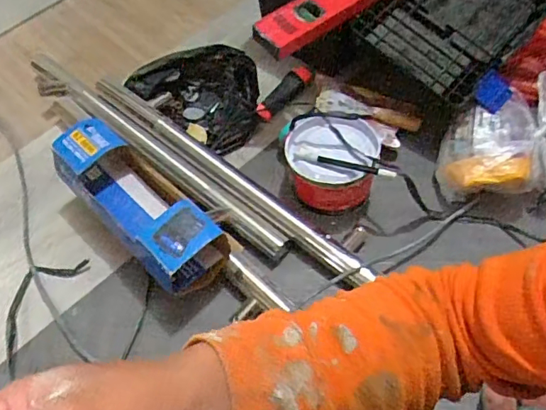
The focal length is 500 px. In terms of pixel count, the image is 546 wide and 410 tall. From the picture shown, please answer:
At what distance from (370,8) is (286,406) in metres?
0.65

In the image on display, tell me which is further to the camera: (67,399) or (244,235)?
(244,235)

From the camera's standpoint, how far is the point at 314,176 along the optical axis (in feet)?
2.29

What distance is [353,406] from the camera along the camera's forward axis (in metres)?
0.28

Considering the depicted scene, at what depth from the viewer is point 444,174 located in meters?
0.71

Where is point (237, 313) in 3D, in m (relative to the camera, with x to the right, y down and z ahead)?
(-0.047, 0.143, 0.666)

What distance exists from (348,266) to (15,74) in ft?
2.57

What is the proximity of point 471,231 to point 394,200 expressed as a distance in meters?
0.12

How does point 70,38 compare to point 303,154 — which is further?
point 70,38

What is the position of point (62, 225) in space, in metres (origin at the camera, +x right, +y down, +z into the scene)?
(-0.326, 0.031, 0.776)

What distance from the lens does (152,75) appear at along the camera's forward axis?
87.7cm

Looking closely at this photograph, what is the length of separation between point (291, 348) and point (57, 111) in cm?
76.8

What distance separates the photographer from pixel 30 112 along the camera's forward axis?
0.91 m

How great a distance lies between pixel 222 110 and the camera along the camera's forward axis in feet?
2.77

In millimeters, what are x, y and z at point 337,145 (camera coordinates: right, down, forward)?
(93, -85, 719)

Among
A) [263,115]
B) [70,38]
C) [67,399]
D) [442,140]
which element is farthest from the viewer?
[70,38]

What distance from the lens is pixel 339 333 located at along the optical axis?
0.28m

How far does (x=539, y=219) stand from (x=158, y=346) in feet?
1.87

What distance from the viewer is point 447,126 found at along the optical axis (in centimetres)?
75.6

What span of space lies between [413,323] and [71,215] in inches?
24.08

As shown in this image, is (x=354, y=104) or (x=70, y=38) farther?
(x=70, y=38)

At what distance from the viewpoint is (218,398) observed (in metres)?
0.22

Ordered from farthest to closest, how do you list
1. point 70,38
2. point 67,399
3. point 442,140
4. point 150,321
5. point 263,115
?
1. point 70,38
2. point 263,115
3. point 442,140
4. point 150,321
5. point 67,399
